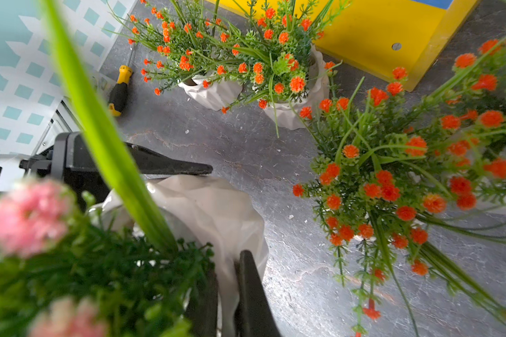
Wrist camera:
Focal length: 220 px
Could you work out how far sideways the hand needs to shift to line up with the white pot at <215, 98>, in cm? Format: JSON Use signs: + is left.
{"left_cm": 1.4}
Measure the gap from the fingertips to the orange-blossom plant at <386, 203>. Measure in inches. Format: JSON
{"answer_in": 4.3}
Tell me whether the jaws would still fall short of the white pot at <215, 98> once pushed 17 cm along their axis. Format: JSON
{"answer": true}
